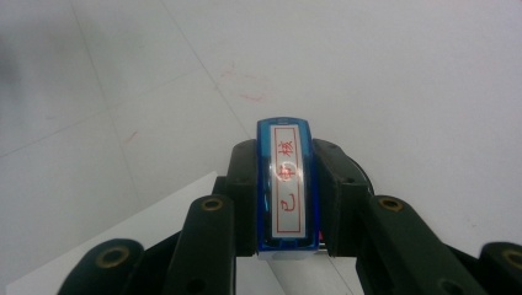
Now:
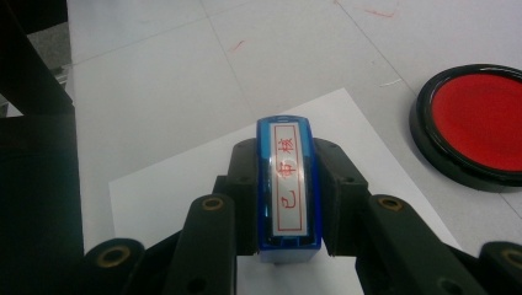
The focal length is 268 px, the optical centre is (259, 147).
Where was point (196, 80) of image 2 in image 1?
[93, 173]
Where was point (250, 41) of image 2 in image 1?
[142, 131]
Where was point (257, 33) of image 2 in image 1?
[149, 123]
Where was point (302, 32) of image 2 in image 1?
[186, 119]
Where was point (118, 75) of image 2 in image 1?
[23, 174]
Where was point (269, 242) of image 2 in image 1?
on the gripper
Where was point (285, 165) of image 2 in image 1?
moved
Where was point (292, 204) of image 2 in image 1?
moved
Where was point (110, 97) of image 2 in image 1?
[13, 197]
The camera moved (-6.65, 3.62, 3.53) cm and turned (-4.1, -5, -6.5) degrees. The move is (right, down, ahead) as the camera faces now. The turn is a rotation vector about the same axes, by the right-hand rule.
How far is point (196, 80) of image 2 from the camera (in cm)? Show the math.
Same point in image 1: (93, 173)
Lens distortion: small
Corrected for the turn = (93, 173) rotated by (4.1, 5, 6.5) degrees = (123, 136)
Disparity in x = 123 − 196 = -73 px
Pixels from centre = 123 − 259 = -136 px
Depth = (focal length × move right − pixels from centre × move ahead) / disparity = (268 × (-6.65) − (-136) × 3.53) / (-73) = (-1782.2 − (-480.08)) / (-73) = -1302.12 / (-73) = 17.8 cm
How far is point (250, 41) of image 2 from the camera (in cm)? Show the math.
Same point in image 1: (142, 131)
Lens distortion: small
Corrected for the turn = (142, 131) rotated by (4.1, 5, 6.5) degrees = (172, 101)
Disparity in x = 172 − 250 = -78 px
Pixels from centre = 172 − 259 = -87 px
Depth = (focal length × move right − pixels from centre × move ahead) / disparity = (268 × (-6.65) − (-87) × 3.53) / (-78) = (-1782.2 − (-307.11)) / (-78) = -1475.09 / (-78) = 18.9 cm
